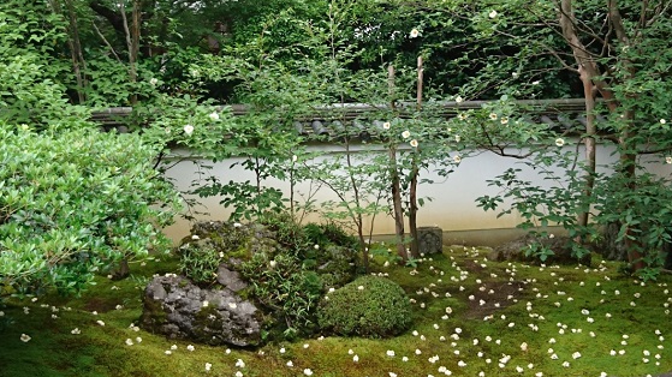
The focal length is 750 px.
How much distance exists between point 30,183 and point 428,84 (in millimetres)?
6086

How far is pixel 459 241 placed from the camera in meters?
8.89

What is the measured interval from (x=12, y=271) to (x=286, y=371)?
89.0 inches

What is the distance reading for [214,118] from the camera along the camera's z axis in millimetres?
5952

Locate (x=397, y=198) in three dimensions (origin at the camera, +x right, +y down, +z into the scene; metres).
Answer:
(0.58, 0.08, 7.24)

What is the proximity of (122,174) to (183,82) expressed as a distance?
136 inches

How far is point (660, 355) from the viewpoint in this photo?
5593 millimetres

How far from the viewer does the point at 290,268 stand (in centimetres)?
586

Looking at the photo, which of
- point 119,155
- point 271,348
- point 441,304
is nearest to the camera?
point 119,155

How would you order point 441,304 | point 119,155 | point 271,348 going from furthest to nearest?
point 441,304 > point 271,348 > point 119,155

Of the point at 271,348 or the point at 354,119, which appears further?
the point at 354,119

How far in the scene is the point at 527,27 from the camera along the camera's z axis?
25.2ft

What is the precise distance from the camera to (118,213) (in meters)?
4.25

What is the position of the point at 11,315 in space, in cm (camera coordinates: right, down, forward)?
(-222, 85, 517)

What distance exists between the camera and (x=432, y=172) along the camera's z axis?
27.7 ft

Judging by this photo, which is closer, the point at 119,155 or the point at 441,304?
the point at 119,155

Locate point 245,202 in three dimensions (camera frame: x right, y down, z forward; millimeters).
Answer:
(-788, 107, 6551)

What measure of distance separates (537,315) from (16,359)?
3.89 m

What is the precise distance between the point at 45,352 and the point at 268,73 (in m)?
2.95

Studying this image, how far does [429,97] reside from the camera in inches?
288

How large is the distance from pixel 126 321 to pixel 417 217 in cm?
424

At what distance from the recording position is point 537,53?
24.9 feet

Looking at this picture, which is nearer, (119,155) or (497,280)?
(119,155)
